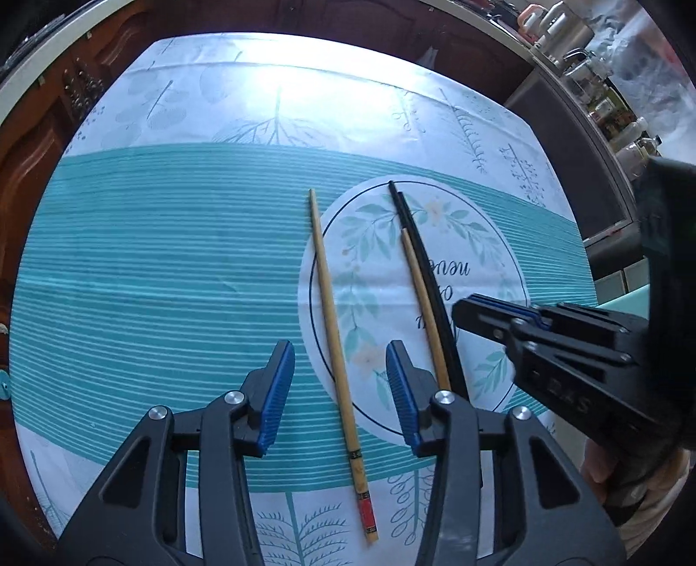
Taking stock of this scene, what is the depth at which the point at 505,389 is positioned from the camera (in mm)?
170

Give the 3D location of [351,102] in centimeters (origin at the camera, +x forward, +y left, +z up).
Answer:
(22.3, -1.0, 16.8)

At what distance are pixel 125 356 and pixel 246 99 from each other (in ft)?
0.724

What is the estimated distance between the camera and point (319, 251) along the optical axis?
0.162 meters

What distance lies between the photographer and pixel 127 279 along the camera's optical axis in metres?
0.124

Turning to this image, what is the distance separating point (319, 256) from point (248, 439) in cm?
11.5

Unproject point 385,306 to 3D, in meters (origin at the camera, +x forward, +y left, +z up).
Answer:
(0.164, -0.028, -0.020)

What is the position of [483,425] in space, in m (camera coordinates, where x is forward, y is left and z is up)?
(0.067, -0.045, -0.048)

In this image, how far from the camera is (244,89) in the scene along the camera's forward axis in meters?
0.195

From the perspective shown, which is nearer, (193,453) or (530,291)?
(193,453)

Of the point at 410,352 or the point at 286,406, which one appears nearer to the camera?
the point at 286,406

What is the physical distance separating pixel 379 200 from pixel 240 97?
6.22 inches

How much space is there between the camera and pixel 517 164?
28.5 centimetres

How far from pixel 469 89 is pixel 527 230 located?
0.896ft

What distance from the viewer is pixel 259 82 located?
203mm

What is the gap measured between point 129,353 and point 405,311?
0.562ft

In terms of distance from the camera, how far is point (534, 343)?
0.297 feet

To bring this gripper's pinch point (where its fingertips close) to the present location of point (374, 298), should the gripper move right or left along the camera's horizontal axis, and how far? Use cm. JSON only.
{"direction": "right", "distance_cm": 2.1}

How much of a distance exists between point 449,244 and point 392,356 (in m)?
0.125

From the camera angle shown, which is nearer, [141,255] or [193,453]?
[193,453]

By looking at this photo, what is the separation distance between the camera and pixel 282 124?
190mm

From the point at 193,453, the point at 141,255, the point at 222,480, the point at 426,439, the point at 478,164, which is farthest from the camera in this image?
the point at 478,164

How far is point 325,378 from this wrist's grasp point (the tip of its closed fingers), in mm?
26

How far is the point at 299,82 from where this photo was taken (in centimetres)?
21.6

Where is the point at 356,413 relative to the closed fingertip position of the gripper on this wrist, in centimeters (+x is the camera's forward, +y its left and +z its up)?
(0.8, -0.9, -4.4)

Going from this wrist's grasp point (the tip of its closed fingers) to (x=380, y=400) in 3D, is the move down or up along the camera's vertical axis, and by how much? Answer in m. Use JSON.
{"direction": "down", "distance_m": 0.039}

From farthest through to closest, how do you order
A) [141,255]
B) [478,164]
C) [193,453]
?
[478,164] → [141,255] → [193,453]
